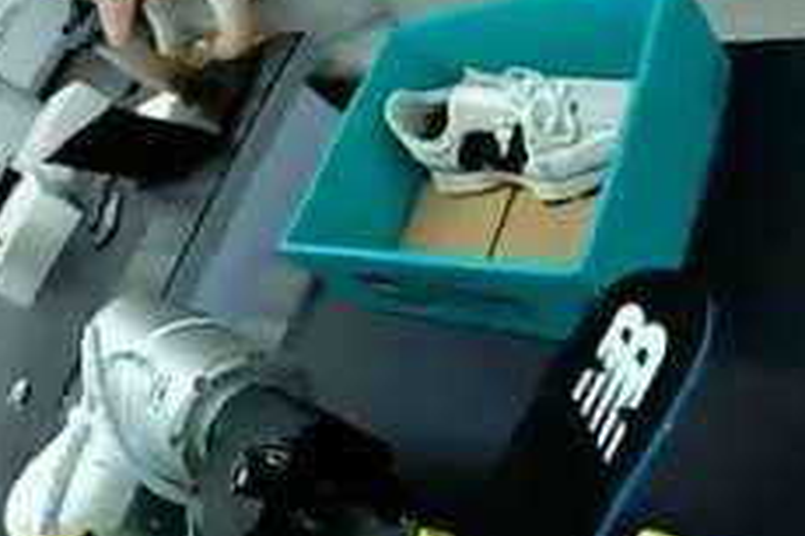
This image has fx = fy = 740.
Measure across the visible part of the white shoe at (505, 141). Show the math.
Physical size ≈ 11.2 cm
Edge pixels: (502, 184), (510, 72)
Apparent size = √((510 - 502)² + (184 - 72)²) = 112 px
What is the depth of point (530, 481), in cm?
26.7
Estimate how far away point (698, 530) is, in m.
0.465
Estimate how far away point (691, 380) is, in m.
0.237
